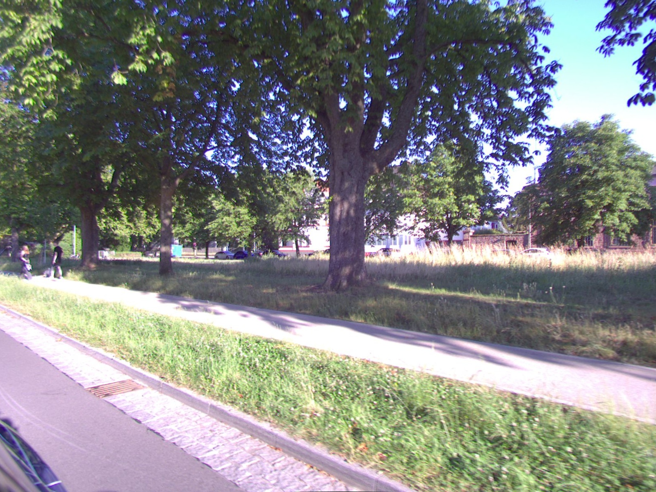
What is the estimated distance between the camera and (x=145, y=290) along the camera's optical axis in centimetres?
1592

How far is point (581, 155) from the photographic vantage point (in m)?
26.7

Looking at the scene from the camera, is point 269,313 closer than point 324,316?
No

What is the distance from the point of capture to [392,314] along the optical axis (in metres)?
8.36

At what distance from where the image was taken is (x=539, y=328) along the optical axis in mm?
6546

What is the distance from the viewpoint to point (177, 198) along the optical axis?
19089 millimetres

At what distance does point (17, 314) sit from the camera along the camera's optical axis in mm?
11516

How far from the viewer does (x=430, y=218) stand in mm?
33255

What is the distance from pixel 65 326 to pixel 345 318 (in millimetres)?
5965

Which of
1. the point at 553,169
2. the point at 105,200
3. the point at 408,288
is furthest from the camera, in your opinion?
the point at 553,169

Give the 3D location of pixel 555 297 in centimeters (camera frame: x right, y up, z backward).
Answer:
(619, -138, -1091)

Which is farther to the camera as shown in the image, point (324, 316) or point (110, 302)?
point (110, 302)

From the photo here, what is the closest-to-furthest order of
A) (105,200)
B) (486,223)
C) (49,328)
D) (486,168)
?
(49,328) → (486,168) → (105,200) → (486,223)

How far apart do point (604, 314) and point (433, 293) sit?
15.0 feet

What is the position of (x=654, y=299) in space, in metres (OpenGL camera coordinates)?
(8.20, -1.30, -9.96)

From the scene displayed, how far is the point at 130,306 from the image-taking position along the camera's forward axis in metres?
12.5

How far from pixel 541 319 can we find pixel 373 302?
357 cm

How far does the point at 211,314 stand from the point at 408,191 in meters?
10.6

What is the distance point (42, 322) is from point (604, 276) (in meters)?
16.3

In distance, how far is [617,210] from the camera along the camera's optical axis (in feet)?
81.8

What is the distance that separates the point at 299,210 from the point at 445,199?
20450 mm

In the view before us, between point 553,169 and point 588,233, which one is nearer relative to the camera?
point 588,233

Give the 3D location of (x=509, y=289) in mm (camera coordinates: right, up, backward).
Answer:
(5737, -1344, -12729)
